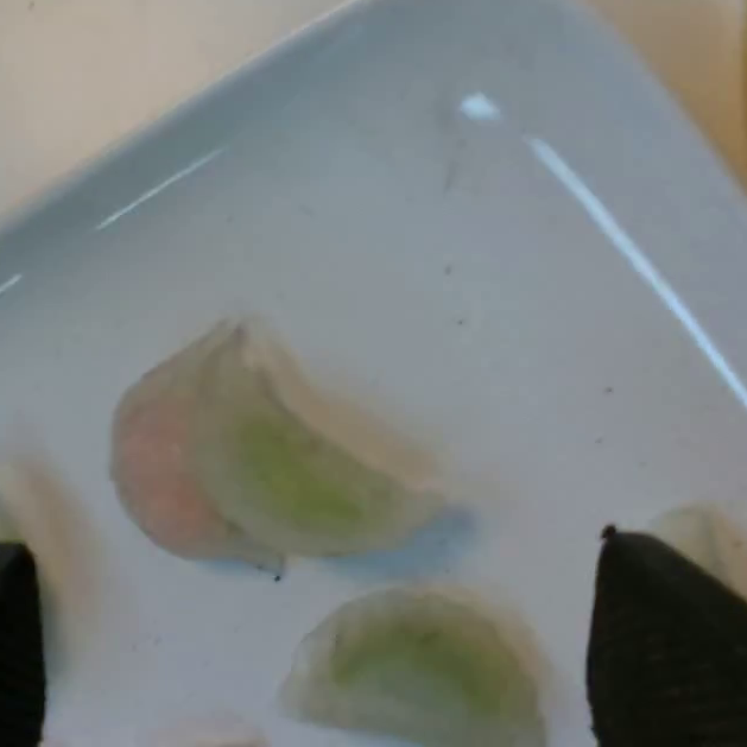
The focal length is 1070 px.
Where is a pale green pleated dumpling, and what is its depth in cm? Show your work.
Location: (409, 673)
Endpoints: (302, 642), (536, 691)
Size in the image = √((536 - 302)² + (691 - 642)²) = 239 px
Physical size ≈ 4.4 cm
Depth = focal length · physical size / size in the image = 1070 · 4.4 / 239 = 19.7 cm
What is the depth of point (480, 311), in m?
0.200
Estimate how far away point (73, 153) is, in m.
0.220
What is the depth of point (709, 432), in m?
0.193
